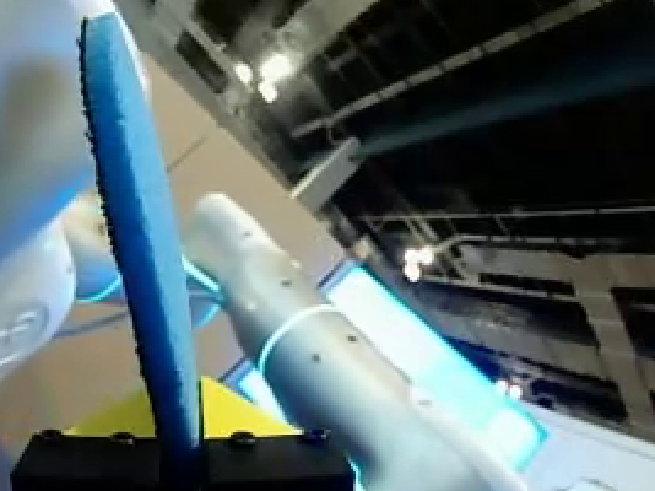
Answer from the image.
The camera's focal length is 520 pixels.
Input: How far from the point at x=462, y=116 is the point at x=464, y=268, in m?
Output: About 3.132 meters apart.
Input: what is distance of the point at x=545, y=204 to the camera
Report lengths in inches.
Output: Somewhere near 223.2 inches.
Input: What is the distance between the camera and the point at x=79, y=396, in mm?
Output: 1857 millimeters, roughly.
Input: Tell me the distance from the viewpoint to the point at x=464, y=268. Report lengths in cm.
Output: About 785.5 centimeters.
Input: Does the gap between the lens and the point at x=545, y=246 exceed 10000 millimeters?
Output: no
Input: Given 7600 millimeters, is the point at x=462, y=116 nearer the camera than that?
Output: yes
